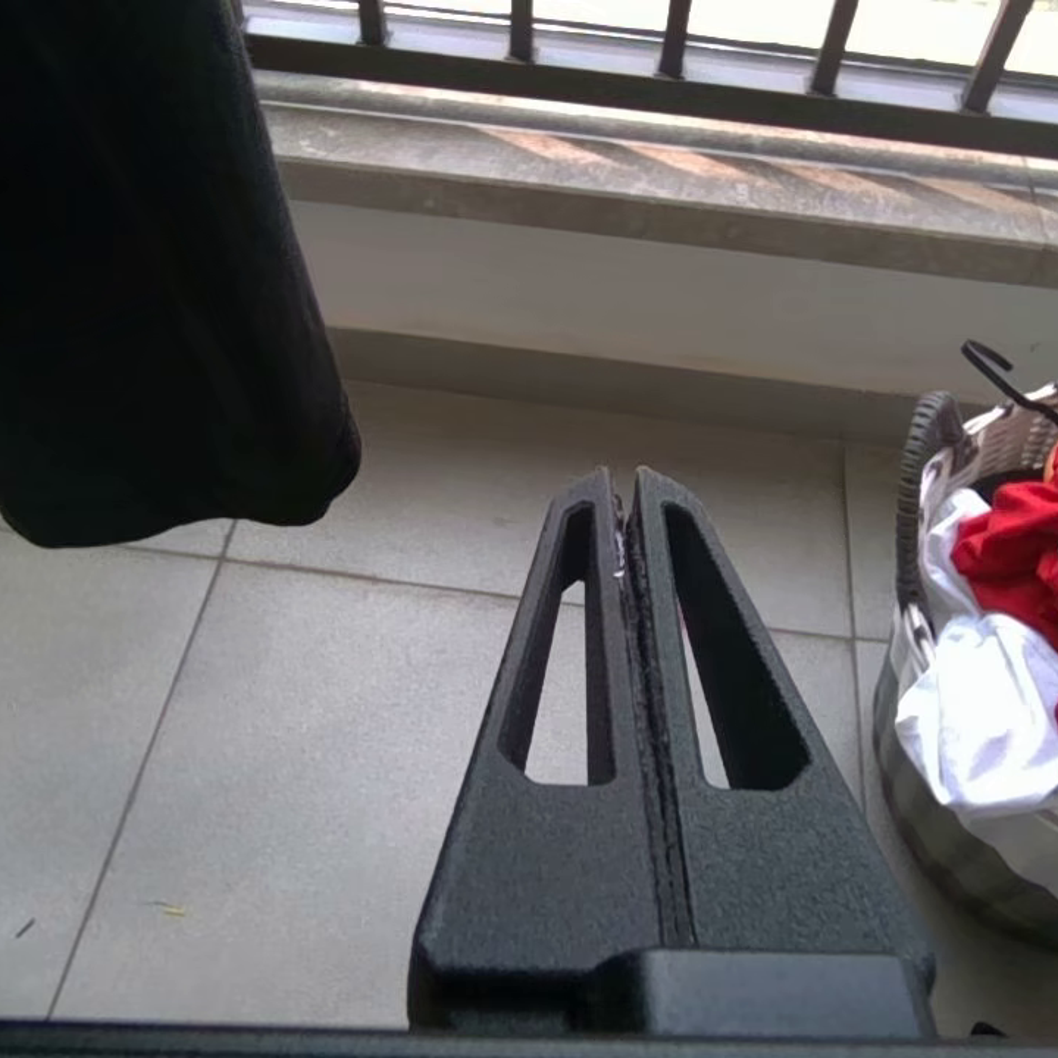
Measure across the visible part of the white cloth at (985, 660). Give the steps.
Real span ≈ 7.9 cm
Opposite edges: (898, 702), (1039, 635)
Span in the image = √((1039 − 898)² + (702 − 635)²) = 156 px
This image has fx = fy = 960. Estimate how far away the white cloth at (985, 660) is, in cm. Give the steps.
Distance from the camera = focal length × real span ÷ span in the image = 960 × 7.9 ÷ 156 = 48.6 cm
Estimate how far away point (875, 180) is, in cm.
82.4
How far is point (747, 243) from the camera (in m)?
0.826
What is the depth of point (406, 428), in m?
1.018
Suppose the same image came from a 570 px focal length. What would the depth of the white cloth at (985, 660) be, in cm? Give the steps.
Distance from the camera = focal length × real span ÷ span in the image = 570 × 7.9 ÷ 156 = 28.9 cm
